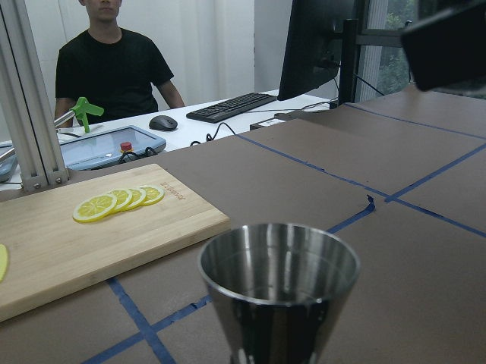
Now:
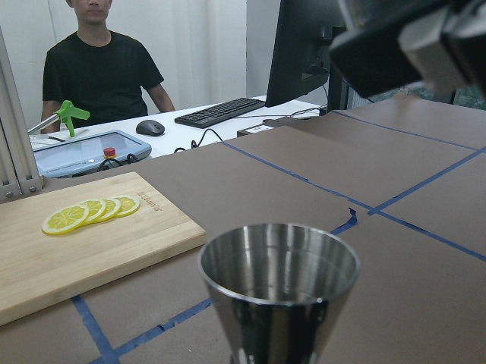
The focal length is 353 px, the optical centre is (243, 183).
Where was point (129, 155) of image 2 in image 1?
[147, 149]
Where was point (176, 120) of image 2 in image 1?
[188, 116]
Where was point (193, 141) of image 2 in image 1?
[208, 134]
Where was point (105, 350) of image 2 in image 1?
[142, 326]
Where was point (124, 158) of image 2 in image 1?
[142, 152]
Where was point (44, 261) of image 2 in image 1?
[78, 246]
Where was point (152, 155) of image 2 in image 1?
[167, 149]
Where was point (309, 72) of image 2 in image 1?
[320, 66]
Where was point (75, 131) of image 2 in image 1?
[90, 127]
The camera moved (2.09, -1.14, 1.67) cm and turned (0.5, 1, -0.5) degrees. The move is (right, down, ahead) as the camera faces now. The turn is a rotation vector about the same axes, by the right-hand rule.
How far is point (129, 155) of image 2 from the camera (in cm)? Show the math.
Match in image 1: (147, 149)
Lens distortion: small
With the camera's turn undone = (147, 149) rotated by (-0.5, -1, 0.5) degrees = (141, 151)
Shift in x = 141 - 129 = 12 px
Pixels from centre = 141 - 243 = -102 px
Depth = (focal length * move right - pixels from centre * move ahead) / shift = (353 * 2.09 - (-102) * 1.67) / 12 = (737.77 - (-170.34)) / 12 = 908.11 / 12 = 75.7 cm
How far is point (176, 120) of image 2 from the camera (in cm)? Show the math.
Match in image 1: (188, 116)
Lens distortion: small
With the camera's turn undone = (188, 116) rotated by (-0.5, -1, 0.5) degrees = (182, 118)
Shift in x = 182 - 176 = 6 px, too small to triangulate
Depth ≈ 131.5 cm
